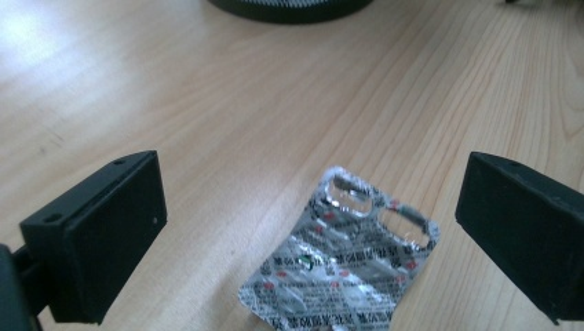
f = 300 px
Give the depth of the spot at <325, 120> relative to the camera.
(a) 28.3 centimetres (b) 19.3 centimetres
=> b
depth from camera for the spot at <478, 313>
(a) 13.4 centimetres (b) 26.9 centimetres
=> a
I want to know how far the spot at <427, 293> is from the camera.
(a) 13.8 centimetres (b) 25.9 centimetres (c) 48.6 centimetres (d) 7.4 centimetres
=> a
